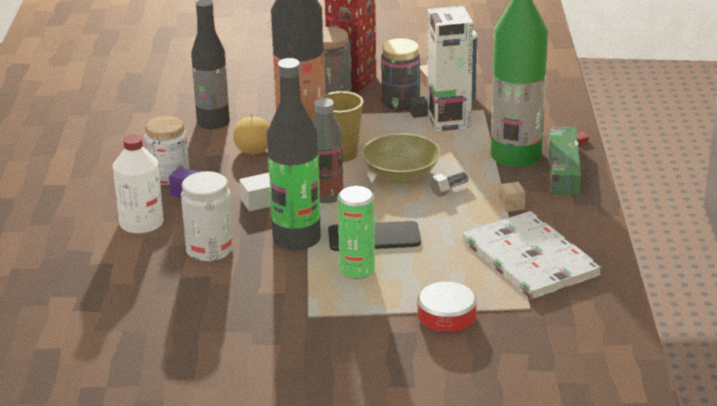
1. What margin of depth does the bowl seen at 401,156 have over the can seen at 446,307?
0.43m
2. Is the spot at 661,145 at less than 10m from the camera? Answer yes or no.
yes
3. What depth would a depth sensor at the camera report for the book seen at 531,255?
2.24m
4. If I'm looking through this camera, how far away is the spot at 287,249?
2.29m
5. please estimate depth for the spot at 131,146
2.29m
